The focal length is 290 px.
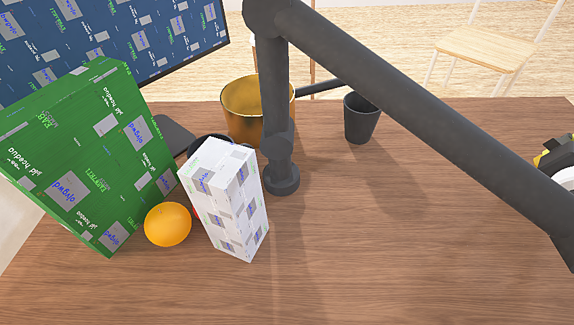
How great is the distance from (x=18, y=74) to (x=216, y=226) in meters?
0.386

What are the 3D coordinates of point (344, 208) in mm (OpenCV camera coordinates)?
(108, 86, 544)

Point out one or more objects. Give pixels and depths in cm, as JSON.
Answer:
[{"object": "cup", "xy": [359, 121], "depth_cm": 59.6}, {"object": "box", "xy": [227, 196], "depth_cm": 34.0}]

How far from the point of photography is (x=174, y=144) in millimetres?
671

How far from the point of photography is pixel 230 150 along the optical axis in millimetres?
373

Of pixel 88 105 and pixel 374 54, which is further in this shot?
pixel 88 105

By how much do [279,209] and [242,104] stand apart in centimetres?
32.7

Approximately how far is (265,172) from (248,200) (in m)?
0.170

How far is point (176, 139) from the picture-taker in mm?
682

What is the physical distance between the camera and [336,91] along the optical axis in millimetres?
2202

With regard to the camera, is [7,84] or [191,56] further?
[191,56]

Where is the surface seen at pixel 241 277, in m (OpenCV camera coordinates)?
(-0.074, 0.186, 0.464)

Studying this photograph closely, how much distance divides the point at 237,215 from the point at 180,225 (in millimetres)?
148

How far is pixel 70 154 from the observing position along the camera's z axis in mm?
383

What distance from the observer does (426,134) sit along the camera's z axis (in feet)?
0.979

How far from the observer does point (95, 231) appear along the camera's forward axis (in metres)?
0.454

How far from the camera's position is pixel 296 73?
2.400 metres

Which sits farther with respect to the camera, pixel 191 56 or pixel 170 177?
pixel 191 56
